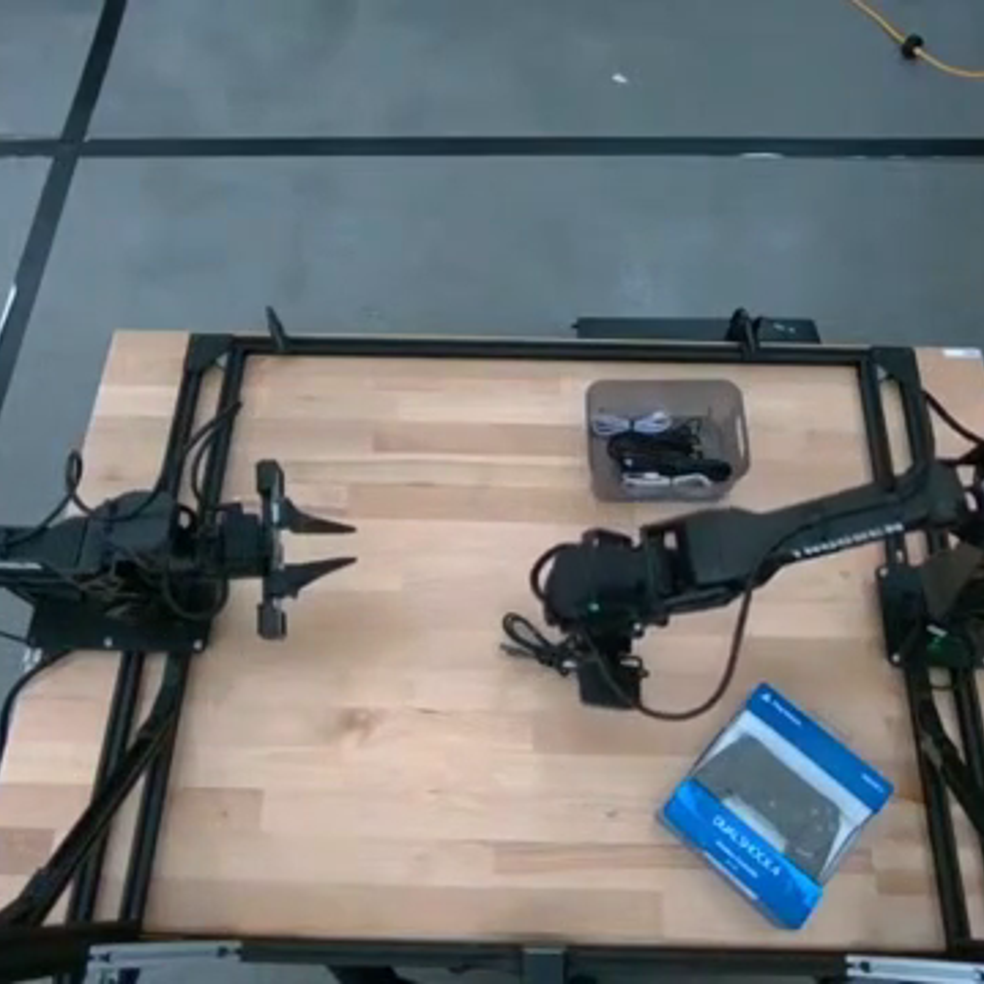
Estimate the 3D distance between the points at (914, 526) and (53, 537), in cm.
80.1
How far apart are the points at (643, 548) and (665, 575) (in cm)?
3.2
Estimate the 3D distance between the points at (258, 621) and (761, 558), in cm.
48.5
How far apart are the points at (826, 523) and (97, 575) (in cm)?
67.8
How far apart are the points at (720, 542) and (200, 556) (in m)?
0.506
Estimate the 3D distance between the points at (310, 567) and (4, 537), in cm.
30.5
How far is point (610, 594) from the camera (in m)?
0.754
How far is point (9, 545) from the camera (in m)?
0.867
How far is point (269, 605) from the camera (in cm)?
85.7
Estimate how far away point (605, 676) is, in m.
0.837
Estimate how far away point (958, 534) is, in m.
0.685
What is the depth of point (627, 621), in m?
0.833
